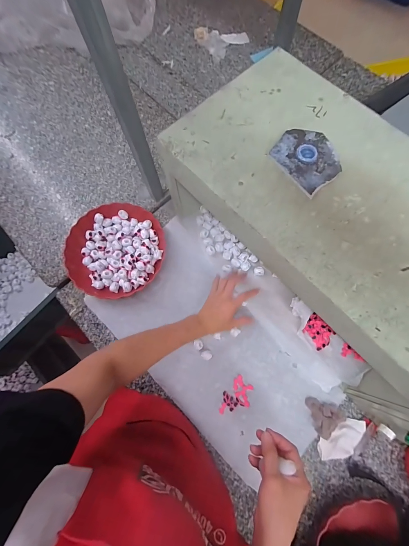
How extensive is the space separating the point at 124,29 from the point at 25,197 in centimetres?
68.1

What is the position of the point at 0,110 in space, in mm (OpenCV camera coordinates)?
(-655, -521, 760)

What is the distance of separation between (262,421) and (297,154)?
21.04 inches

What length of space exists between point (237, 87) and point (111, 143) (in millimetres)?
482

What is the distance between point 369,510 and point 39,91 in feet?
4.543

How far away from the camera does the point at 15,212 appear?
0.673 metres

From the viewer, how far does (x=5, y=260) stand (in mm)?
866

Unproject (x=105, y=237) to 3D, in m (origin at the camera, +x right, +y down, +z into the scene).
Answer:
(-0.257, -0.092, 0.615)

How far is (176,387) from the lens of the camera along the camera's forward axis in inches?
21.27

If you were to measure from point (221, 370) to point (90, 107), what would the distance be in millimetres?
896

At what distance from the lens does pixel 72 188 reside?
2.262ft

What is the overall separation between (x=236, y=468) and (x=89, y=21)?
0.775 meters

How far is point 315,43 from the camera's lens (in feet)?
2.718

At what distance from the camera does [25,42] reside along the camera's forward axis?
0.852 meters

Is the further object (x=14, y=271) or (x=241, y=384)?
(x=14, y=271)

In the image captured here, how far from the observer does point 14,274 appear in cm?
88.4

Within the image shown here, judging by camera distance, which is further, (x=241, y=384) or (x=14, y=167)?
(x=14, y=167)

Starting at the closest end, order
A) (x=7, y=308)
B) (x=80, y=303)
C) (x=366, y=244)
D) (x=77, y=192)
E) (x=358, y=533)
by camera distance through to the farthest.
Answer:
(x=366, y=244) → (x=358, y=533) → (x=80, y=303) → (x=77, y=192) → (x=7, y=308)

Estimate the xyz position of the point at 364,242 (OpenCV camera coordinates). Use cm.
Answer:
(21.7, -4.1, 32.0)

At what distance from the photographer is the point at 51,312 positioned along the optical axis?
757mm

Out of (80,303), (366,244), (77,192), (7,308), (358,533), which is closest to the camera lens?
(366,244)

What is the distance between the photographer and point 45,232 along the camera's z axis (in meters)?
0.651

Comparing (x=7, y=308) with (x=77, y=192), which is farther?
(x=7, y=308)
